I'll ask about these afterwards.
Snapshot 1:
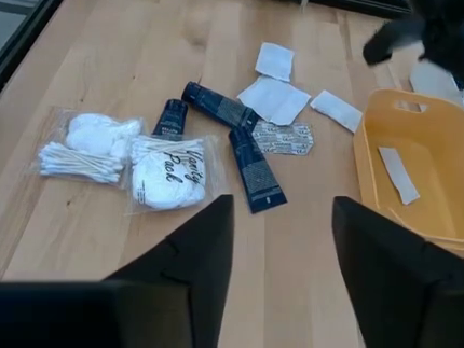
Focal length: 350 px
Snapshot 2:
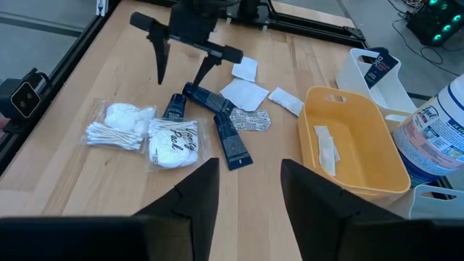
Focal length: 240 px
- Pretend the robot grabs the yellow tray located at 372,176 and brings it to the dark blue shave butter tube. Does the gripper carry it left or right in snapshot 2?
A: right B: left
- B: left
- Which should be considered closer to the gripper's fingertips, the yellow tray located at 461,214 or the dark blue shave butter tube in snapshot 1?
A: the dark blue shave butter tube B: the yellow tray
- A: the dark blue shave butter tube
